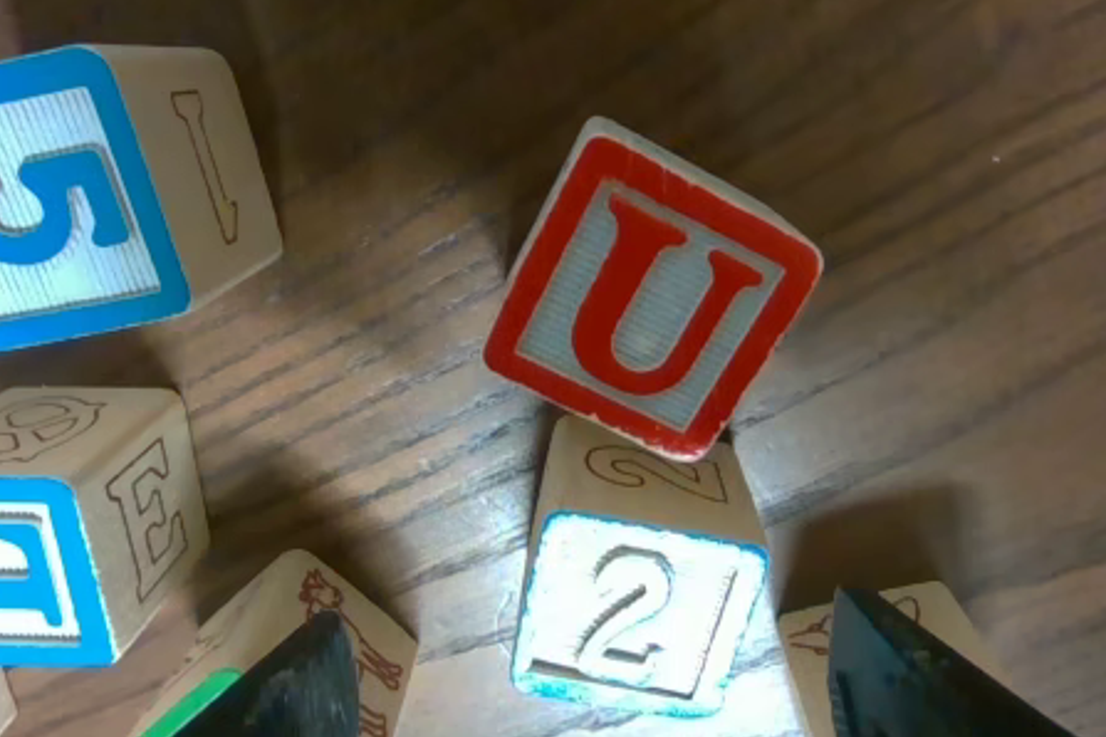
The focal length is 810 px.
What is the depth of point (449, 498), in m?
0.135
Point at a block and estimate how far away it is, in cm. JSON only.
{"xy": [68, 166], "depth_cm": 8.7}
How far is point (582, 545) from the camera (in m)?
0.102
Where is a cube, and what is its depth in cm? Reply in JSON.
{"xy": [28, 515], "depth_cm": 10.3}
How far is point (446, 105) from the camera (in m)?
0.113
